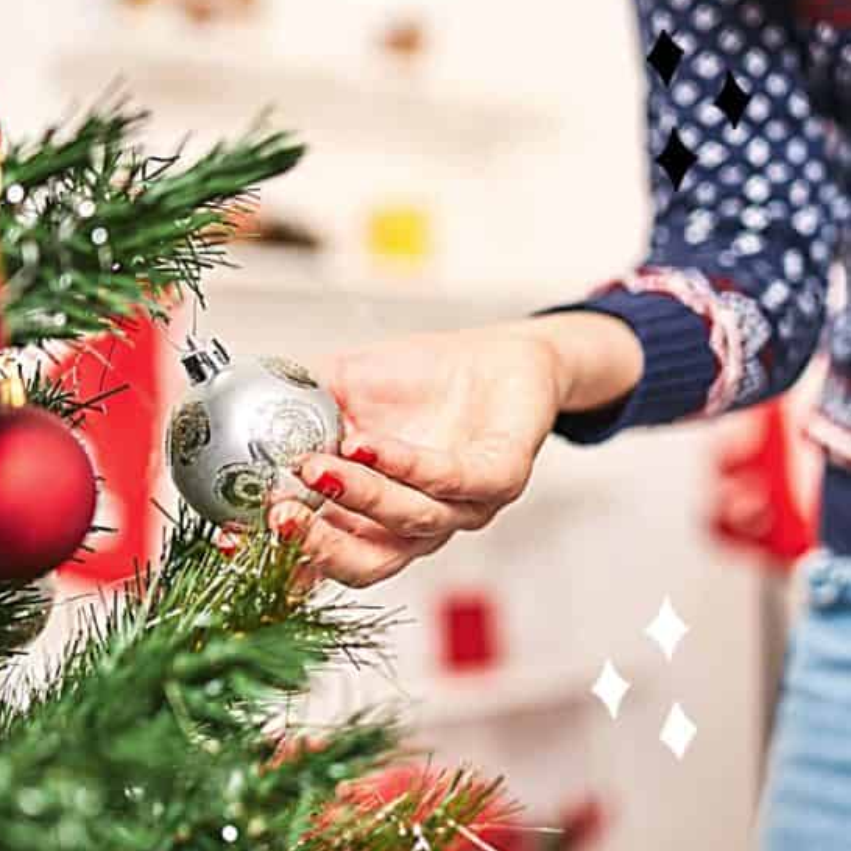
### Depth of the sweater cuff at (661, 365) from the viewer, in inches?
43.8 inches

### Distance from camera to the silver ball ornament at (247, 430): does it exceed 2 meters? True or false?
False

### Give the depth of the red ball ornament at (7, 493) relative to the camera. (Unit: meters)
0.867 meters

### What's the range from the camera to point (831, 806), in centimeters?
120.4 centimeters

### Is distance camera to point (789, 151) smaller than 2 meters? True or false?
True

